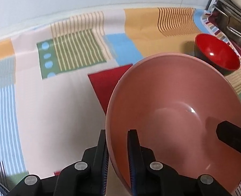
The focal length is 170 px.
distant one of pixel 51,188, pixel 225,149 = Pixel 225,149
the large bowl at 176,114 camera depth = 160 millimetres
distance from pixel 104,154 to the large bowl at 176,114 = 98 millimetres
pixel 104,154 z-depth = 89 millimetres
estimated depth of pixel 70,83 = 286 millimetres
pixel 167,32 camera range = 426 millimetres
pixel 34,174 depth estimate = 194 millimetres
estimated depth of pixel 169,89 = 158 millimetres
